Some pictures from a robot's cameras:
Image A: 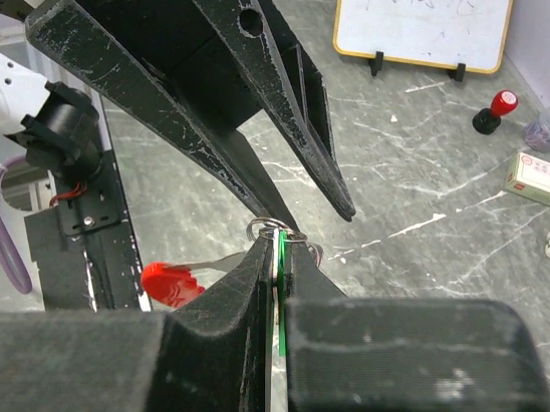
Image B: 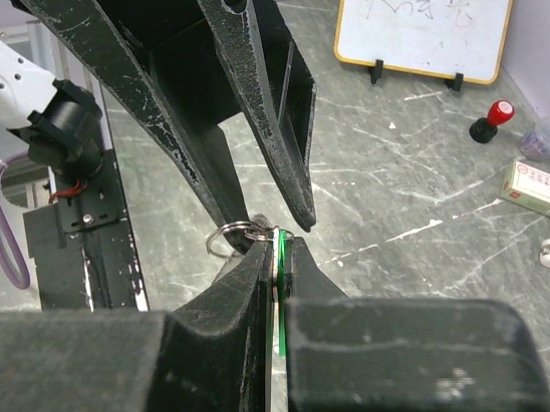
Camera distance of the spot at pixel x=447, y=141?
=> 0.644 meters
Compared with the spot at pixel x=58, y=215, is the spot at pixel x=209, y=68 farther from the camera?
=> no
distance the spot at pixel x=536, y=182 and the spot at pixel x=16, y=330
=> 0.698 meters
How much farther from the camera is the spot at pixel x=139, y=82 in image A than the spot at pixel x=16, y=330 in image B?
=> 0.105 meters
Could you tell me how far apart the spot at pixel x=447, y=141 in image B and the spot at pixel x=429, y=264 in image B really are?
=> 0.222 meters
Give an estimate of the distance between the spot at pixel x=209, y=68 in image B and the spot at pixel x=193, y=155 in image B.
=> 0.050 meters
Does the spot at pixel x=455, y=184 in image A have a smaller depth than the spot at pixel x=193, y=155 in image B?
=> no
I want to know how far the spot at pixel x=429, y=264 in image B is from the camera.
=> 0.557 meters
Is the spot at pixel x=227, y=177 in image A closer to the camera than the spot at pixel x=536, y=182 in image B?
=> yes
